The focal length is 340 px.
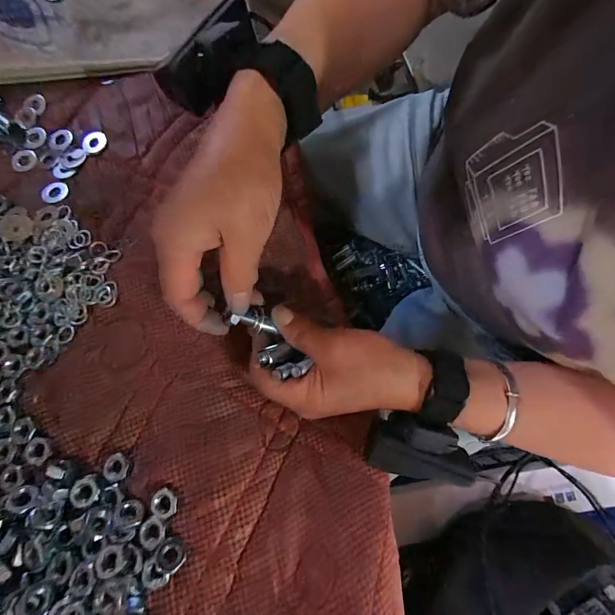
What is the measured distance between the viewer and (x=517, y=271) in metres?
0.228

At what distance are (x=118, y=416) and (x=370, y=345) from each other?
17.7cm

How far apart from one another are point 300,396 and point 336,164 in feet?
0.864

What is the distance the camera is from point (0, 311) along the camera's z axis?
251mm

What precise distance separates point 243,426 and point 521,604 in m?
0.377

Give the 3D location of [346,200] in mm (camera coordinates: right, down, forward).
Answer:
(46, -125, 399)

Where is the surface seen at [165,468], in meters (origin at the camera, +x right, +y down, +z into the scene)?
(-0.091, 0.104, 0.220)

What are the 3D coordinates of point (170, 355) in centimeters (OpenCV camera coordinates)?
(-9.9, 3.5, 24.8)

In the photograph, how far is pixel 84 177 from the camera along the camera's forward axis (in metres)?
0.291

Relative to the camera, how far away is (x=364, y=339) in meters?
0.231

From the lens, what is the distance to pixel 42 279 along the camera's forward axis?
25.6 cm

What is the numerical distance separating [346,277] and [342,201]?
0.093 metres

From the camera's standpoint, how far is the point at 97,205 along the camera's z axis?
0.931 ft

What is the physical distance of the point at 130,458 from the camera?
0.737ft

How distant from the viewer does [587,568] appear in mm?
364

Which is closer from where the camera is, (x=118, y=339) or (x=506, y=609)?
(x=118, y=339)

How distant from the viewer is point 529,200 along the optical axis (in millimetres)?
214

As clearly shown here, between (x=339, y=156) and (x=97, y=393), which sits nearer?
(x=97, y=393)

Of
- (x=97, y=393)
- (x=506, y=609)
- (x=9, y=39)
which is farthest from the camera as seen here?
(x=506, y=609)

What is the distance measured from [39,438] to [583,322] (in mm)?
342

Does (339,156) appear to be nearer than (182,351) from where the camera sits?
No

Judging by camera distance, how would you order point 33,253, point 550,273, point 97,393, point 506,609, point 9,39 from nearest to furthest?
point 550,273
point 97,393
point 33,253
point 9,39
point 506,609

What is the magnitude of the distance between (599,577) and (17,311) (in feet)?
1.959
